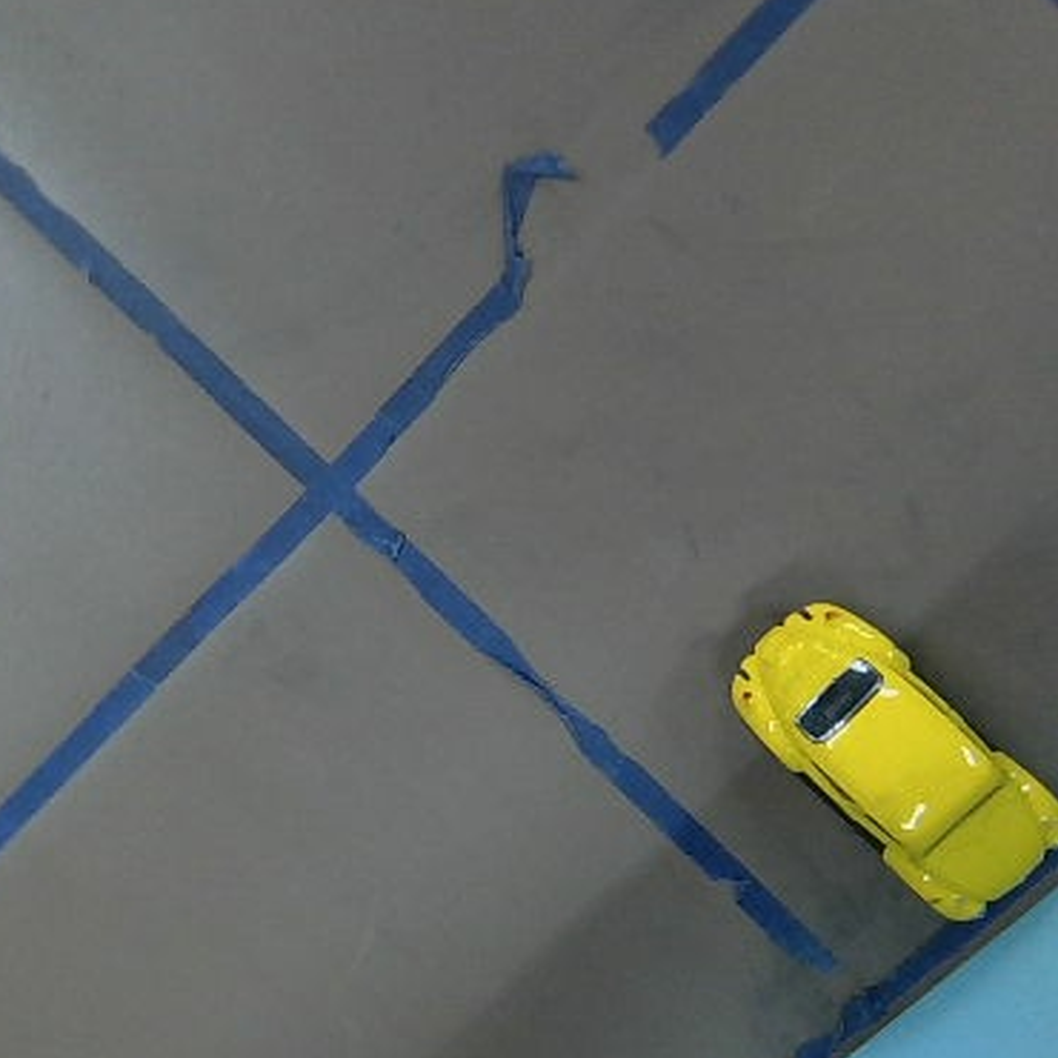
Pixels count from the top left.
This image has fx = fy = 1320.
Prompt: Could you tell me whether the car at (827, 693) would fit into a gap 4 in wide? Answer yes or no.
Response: yes

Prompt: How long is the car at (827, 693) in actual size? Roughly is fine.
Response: close to 4 in

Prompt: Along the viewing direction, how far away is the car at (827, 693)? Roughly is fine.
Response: Approximately 15 in.

